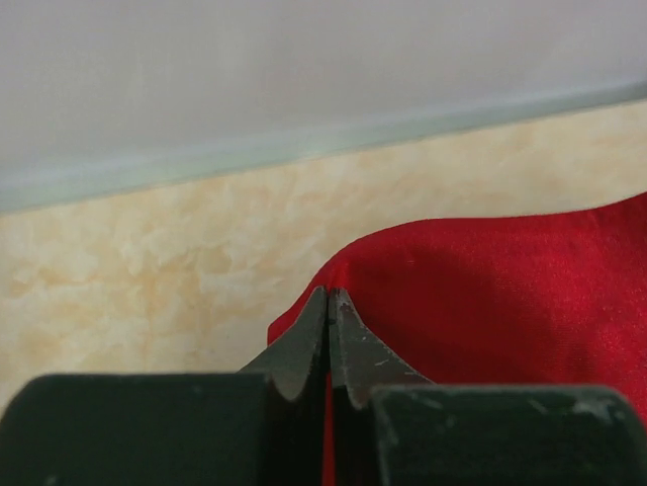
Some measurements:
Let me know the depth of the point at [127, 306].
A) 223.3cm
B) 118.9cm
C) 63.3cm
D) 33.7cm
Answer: D
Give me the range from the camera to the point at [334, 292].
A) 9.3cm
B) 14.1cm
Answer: B
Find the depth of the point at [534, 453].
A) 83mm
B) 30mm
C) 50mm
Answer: B
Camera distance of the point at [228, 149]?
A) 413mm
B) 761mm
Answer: A
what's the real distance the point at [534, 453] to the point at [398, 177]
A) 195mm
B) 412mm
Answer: B
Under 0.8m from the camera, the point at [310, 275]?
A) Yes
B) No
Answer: A
